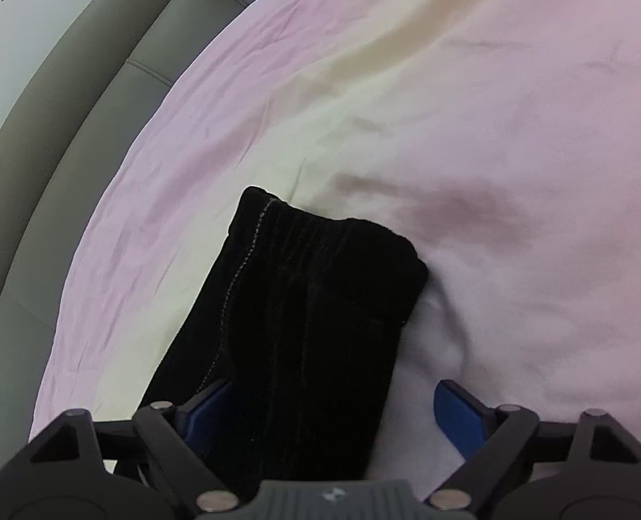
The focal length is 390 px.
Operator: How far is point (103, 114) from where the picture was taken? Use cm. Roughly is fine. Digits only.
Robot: 78
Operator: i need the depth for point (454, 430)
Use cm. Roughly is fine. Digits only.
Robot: 11
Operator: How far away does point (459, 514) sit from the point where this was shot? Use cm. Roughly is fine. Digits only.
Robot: 5
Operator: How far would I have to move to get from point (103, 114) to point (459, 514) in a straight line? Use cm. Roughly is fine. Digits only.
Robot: 99
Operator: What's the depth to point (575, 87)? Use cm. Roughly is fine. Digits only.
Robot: 12
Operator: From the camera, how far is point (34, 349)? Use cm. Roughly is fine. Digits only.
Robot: 80
